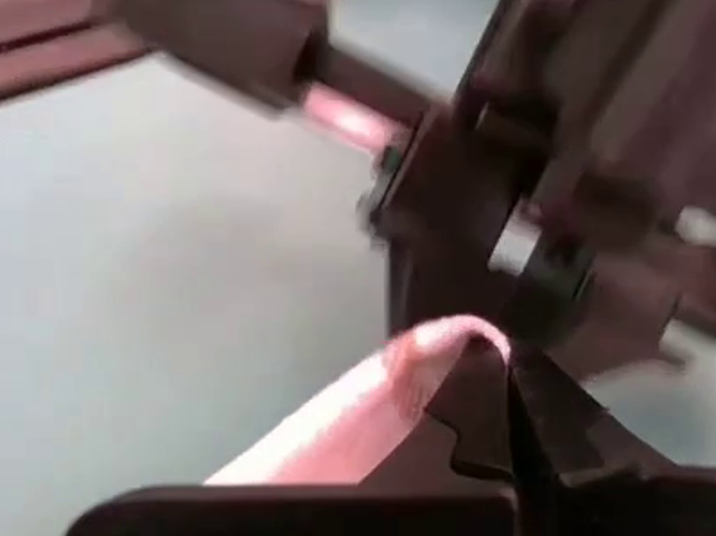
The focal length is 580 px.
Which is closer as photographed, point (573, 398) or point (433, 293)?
point (573, 398)

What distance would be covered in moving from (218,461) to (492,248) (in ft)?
0.327

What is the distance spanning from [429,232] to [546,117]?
0.124 feet

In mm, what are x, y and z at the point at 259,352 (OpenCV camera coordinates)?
(-32, 28, 198)

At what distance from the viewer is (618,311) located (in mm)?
139

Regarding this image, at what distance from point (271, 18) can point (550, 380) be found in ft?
0.333

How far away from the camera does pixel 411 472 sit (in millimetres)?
60

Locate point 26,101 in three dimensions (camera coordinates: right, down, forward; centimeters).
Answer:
(-14.4, -7.3, 27.4)

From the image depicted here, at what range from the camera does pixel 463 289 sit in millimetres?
145

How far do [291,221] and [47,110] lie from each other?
12.3cm

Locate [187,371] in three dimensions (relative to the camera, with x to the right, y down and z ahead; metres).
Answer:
(-0.053, 0.033, 0.192)

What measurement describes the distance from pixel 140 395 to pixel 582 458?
0.154m

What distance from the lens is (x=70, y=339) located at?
0.197 m

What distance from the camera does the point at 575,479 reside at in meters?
0.060

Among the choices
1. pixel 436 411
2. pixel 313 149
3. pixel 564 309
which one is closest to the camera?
pixel 436 411

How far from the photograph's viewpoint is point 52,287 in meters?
0.209

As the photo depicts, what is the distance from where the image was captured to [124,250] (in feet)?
0.731

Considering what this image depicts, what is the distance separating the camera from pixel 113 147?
25.8 cm

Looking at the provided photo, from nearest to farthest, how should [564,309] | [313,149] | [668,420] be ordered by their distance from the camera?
1. [564,309]
2. [668,420]
3. [313,149]

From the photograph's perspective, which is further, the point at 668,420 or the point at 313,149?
the point at 313,149

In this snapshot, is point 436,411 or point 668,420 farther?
point 668,420

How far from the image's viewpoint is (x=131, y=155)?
10.11 inches

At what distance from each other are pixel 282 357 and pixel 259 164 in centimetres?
10.2
